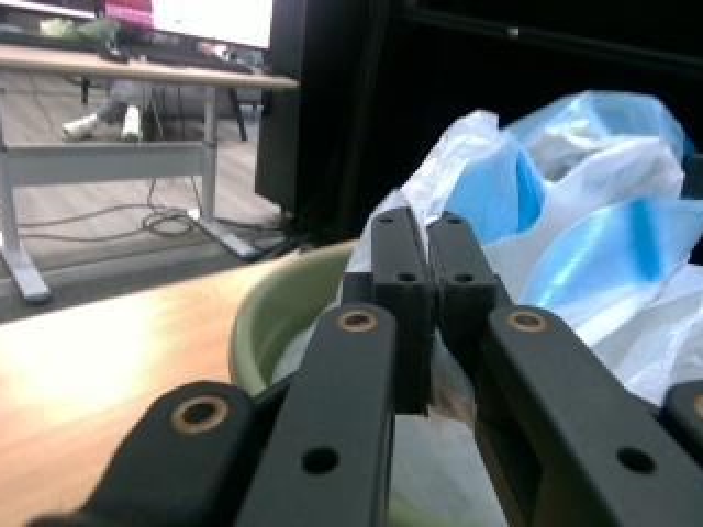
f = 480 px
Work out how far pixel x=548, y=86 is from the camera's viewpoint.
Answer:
1.294 m
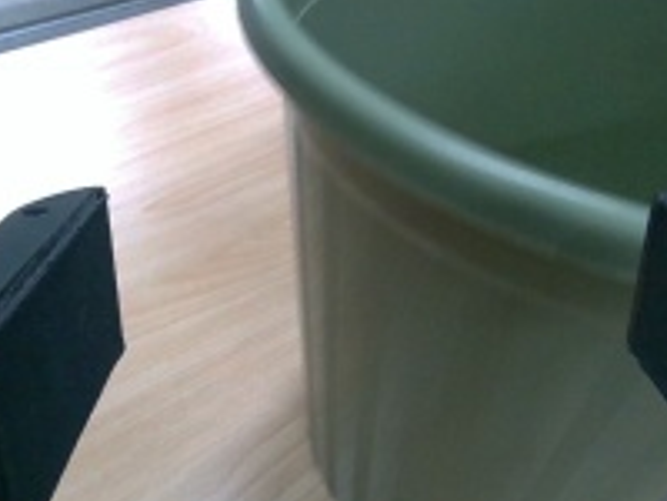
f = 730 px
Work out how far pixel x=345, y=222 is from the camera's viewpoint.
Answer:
0.174 m
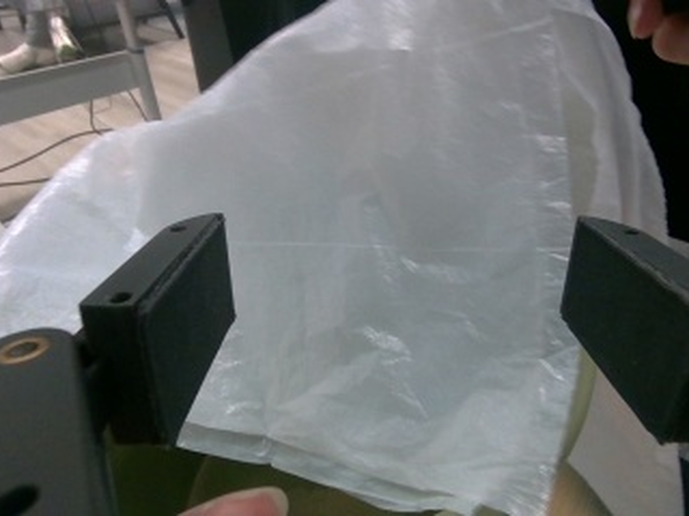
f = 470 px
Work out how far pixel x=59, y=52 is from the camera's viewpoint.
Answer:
2.707 m
